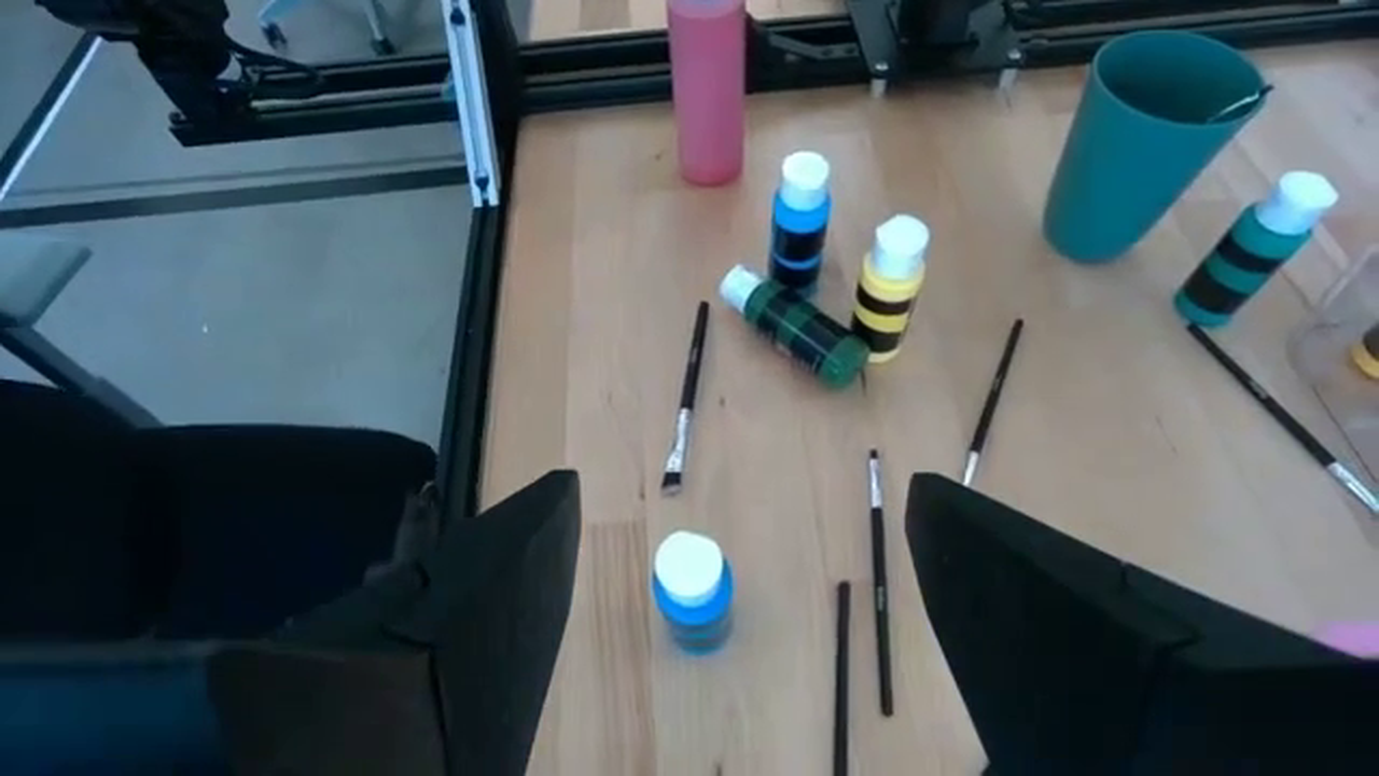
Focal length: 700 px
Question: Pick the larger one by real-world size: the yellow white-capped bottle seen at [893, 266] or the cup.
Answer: The cup

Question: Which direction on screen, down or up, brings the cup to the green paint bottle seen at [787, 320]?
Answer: Down

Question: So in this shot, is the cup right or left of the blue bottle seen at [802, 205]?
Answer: Right

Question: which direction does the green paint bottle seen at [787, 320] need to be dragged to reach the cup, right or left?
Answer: Right

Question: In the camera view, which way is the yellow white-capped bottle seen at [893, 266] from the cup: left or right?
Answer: Left

